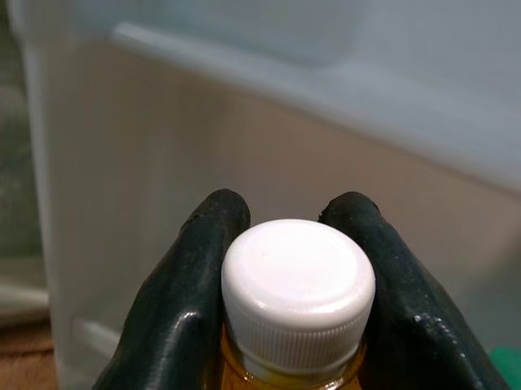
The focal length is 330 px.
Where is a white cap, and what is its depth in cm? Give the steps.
Position in the image: (299, 279)
Edge pixels: (224, 298), (373, 295)
Span in the image = sqrt((373 - 224)**2 + (298 - 295)**2) = 149 px
Physical span ~ 2.7 cm
Distance from the camera = focal length * physical span / span in the image = 330 * 2.7 / 149 = 6.0 cm
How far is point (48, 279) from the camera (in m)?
0.23
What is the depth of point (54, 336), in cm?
26.3
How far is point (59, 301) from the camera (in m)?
0.24
